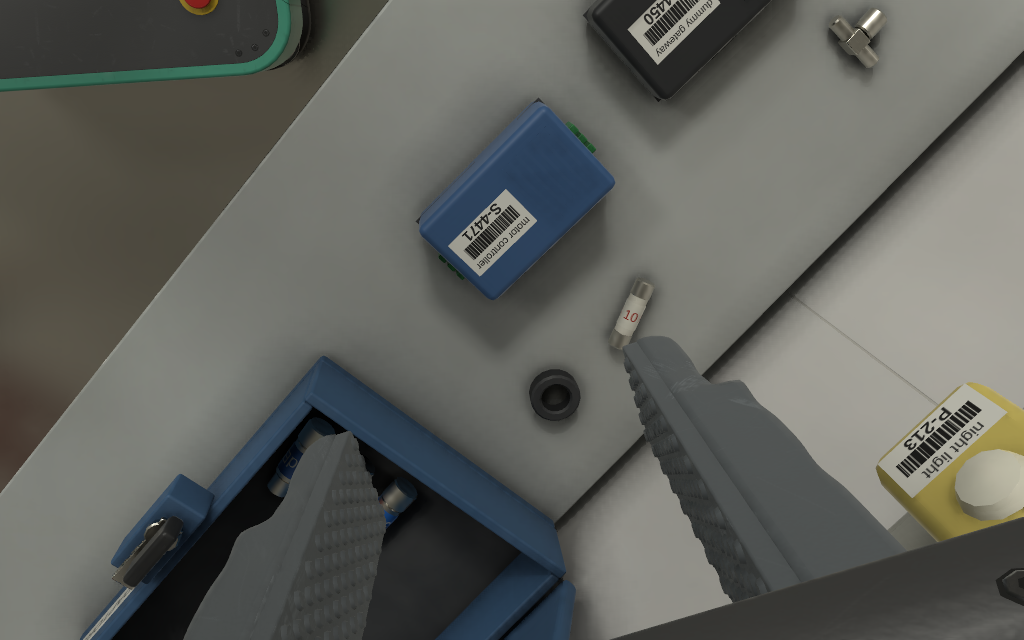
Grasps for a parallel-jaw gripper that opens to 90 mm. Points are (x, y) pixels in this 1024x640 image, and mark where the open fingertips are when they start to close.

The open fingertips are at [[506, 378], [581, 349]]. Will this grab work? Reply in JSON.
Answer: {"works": false, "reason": "slips"}

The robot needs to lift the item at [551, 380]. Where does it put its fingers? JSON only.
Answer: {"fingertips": [[515, 404], [590, 379]]}

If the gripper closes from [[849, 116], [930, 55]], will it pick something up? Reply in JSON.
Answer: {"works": false, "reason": "misses"}

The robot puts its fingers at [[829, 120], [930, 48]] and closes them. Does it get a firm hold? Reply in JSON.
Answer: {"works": false, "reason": "misses"}

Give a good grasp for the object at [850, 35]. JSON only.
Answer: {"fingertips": [[829, 61], [891, 5]]}

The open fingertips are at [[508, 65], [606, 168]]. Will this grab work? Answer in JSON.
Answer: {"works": false, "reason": "finger_hits_object"}

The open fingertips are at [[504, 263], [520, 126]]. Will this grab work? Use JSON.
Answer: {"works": false, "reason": "too_narrow"}

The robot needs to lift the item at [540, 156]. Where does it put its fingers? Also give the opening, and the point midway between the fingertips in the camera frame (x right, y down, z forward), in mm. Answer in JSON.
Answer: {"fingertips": [[462, 147], [559, 244]], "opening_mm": 90, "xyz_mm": [0, -79, 530]}

